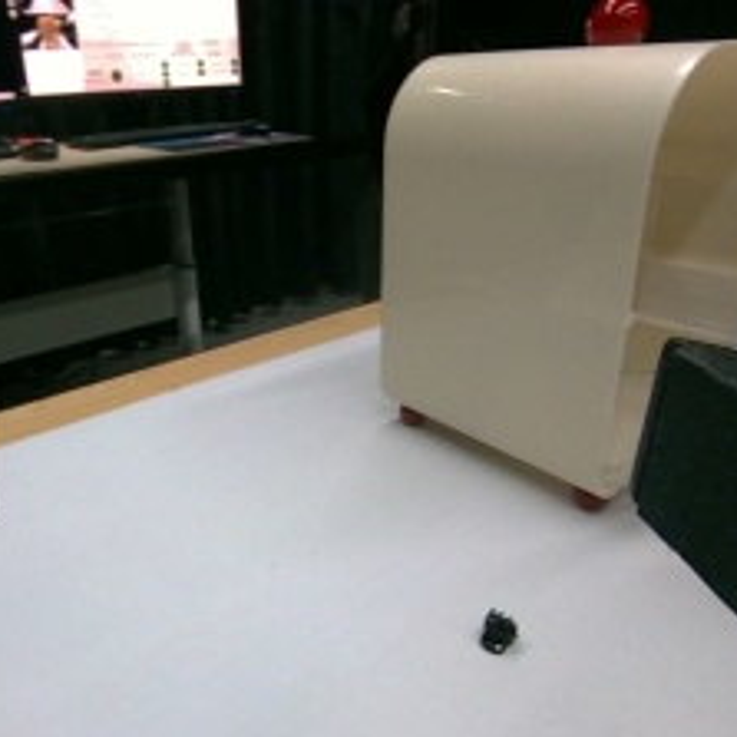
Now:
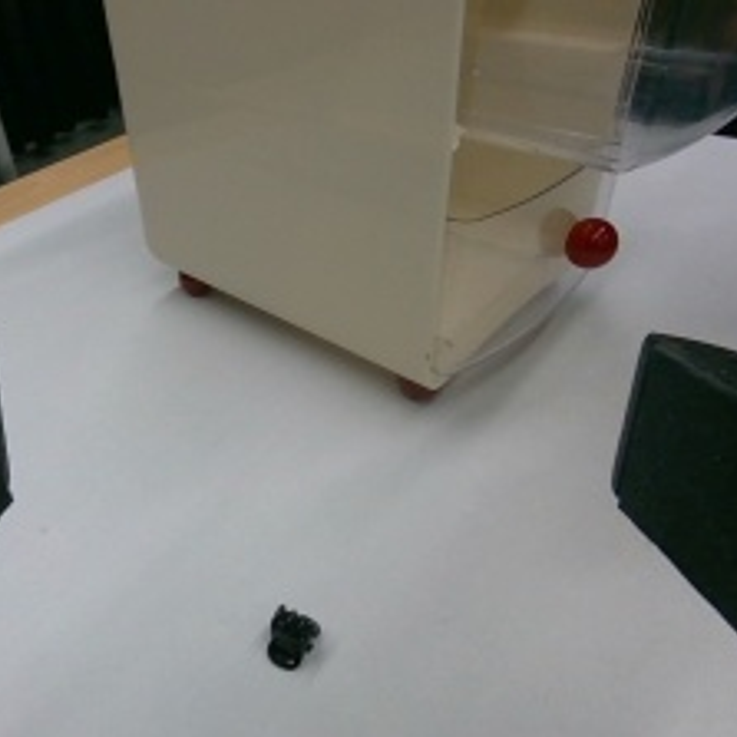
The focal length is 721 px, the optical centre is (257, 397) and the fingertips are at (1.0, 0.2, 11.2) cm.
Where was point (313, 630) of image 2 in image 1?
[514, 631]
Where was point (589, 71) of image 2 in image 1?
[729, 287]
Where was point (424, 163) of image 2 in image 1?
[604, 332]
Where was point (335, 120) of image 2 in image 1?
[545, 302]
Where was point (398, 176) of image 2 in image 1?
[587, 341]
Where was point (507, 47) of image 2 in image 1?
[668, 269]
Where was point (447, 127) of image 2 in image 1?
[623, 311]
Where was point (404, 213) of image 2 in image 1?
[590, 366]
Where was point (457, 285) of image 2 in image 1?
[626, 422]
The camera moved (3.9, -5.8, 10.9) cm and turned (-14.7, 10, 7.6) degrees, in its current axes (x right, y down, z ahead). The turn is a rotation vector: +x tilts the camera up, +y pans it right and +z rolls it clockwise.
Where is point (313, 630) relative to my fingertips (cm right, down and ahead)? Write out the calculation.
In image 1: (514, 631)
Lens distortion: small
With the camera's turn undone = (514, 631) rotated by (14.7, -10, -7.6) degrees = (386, 408)
Parallax in y = 408 - 630 = -222 px
Pixels from centre = 408 - 397 = 11 px
Depth = (focal length × move down - pixels from centre × move ahead) / parallax = (721 × (-5.8) - 11 × 10.9) / (-222) = (-4181.8 - 119.9) / (-222) = -4301.7 / (-222) = 19.4 cm
Right of the camera = (x - centre x) × depth / focal length = (313 - 257) × 19.4 / 721 = 1.5 cm
Down from the camera = (y - centre y) × depth / focal length = (630 - 397) × 19.4 / 721 = 6.3 cm
From the fingertips = (right, down, depth) - fingertips = (1.5, 6.3, 19.4) - (1.0, 0.2, 11.2) = (0.5, 6.1, 8.2) cm
Is that point where the fingertips would close? no
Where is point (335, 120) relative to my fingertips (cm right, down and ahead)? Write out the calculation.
In image 1: (545, 302)
Lens distortion: small
With the camera's turn undone = (545, 302) rotated by (14.7, -10, -7.6) degrees = (395, 82)
Parallax in x = 395 - 335 = 60 px
Pixels from centre = 395 - 257 = 138 px
Depth = (focal length × move right - pixels from centre × move ahead) / parallax = (721 × 3.9 - 138 × 10.9) / 60 = (2811.9 - 1504.2) / 60 = 1307.7 / 60 = 21.8 cm
Right of the camera = (x - centre x) × depth / focal length = (335 - 257) × 21.8 / 721 = 2.4 cm
Down from the camera = (y - centre y) × depth / focal length = (120 - 397) × 21.8 / 721 = -8.4 cm
From the fingertips = (right, down, depth) - fingertips = (2.4, -8.4, 21.8) - (1.0, 0.2, 11.2) = (1.4, -8.6, 10.6) cm
Is that point where the fingertips would close? no
